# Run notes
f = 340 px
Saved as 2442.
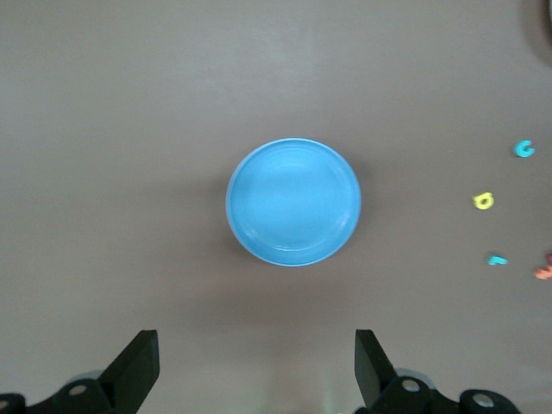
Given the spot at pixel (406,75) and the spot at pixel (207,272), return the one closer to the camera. the spot at pixel (406,75)
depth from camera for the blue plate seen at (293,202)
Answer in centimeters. 51.5 centimetres
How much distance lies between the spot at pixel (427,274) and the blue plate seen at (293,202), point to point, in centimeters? 26.3 centimetres
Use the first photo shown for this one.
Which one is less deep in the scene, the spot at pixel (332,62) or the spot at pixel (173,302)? the spot at pixel (332,62)
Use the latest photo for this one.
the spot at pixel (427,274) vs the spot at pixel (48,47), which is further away the spot at pixel (427,274)
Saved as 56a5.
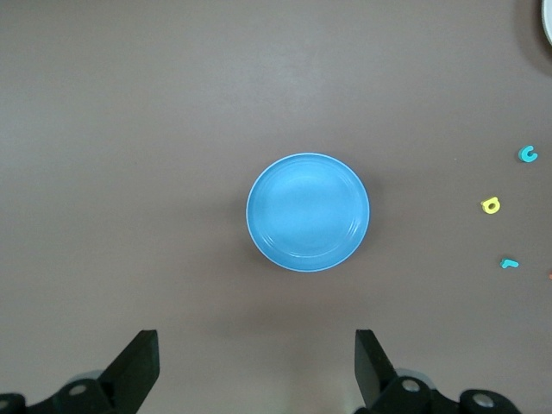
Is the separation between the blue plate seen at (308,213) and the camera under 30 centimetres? no
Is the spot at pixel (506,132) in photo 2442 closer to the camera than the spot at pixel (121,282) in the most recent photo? yes
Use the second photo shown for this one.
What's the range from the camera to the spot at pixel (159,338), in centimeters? 62.5 centimetres
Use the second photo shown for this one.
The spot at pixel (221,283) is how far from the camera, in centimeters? 59.5 centimetres
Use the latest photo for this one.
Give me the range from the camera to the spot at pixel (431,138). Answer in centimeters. 52.5 centimetres
